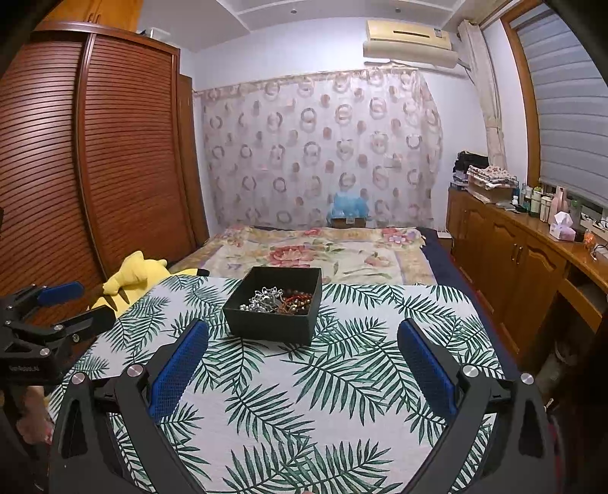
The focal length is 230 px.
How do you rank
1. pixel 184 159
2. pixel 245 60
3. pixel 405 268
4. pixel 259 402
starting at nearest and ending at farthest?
pixel 259 402 → pixel 405 268 → pixel 184 159 → pixel 245 60

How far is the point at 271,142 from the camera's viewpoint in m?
2.001

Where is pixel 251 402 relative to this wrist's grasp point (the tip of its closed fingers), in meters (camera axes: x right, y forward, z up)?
(-0.062, 0.107, -0.138)

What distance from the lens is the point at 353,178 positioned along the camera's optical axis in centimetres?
203.6

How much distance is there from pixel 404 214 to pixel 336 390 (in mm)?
2069

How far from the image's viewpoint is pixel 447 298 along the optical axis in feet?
1.210

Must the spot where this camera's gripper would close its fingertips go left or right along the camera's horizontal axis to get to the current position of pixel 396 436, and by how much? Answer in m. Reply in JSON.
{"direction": "right", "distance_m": 0.097}

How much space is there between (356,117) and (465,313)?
1.989 meters

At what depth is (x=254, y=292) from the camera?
42.4 centimetres

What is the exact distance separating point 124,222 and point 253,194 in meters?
1.481

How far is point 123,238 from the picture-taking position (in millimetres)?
875

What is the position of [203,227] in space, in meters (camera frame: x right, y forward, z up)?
(-1.075, 2.378, 0.310)

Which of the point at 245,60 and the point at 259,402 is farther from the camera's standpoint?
the point at 245,60

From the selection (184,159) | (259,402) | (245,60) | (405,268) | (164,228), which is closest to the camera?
(259,402)

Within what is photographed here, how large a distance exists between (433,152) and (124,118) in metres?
2.303

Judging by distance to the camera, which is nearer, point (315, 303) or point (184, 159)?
point (315, 303)

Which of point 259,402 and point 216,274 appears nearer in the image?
point 259,402

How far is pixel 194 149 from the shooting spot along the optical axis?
81.76 inches

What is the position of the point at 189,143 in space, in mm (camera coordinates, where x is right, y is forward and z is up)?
(-1138, 1950, 1129)

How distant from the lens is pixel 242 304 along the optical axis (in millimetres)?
376

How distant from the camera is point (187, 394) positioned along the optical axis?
0.790 ft

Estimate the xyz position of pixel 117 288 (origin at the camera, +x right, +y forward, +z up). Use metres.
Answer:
(-0.634, 0.610, -0.109)

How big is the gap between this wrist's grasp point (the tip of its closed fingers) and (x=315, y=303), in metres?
0.220

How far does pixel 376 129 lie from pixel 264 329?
6.715 feet

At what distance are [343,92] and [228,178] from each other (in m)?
1.399

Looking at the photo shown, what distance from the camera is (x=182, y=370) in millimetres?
81

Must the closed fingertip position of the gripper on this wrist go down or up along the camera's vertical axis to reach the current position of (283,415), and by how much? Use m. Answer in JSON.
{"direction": "down", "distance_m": 0.143}
